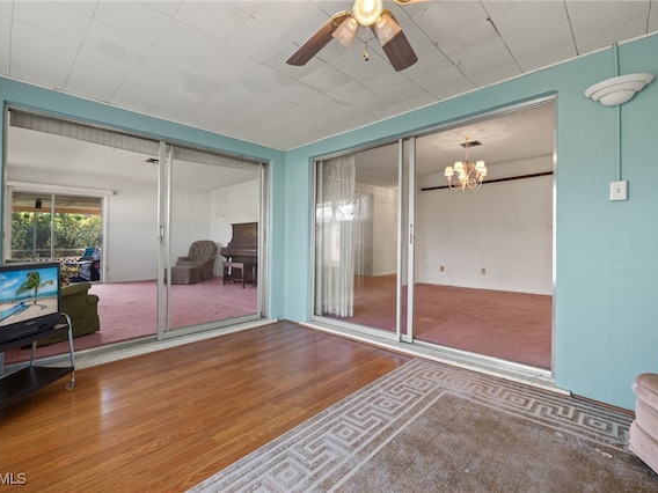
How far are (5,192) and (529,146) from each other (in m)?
7.11

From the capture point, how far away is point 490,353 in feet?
10.3

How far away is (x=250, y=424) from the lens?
1.97 m

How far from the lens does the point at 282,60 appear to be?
2388 millimetres

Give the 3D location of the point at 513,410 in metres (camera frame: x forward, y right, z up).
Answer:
(2.20, 1.28, -1.14)

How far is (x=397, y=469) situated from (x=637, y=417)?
4.37ft

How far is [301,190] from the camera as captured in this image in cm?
454

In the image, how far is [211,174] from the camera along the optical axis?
4076 mm

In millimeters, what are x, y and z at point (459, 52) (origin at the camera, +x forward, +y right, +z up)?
(2332, 965, 1447)

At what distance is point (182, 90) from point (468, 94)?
106 inches

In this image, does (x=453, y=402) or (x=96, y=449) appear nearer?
(x=96, y=449)

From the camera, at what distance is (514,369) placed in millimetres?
2811

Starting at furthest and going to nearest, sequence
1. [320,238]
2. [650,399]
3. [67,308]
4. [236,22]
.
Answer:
[320,238] > [67,308] > [236,22] > [650,399]

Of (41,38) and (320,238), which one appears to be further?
(320,238)

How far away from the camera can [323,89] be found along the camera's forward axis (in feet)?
9.38

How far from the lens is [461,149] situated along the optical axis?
557 centimetres

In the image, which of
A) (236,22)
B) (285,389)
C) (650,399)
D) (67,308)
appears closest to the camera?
(650,399)

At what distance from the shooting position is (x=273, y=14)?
6.20 ft

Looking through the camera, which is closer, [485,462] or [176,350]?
[485,462]

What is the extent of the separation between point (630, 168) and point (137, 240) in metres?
4.68

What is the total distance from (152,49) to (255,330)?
3181mm

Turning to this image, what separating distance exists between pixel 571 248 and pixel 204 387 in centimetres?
309

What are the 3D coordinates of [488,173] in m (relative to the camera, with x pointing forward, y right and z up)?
(7.19, 3.63, 1.68)
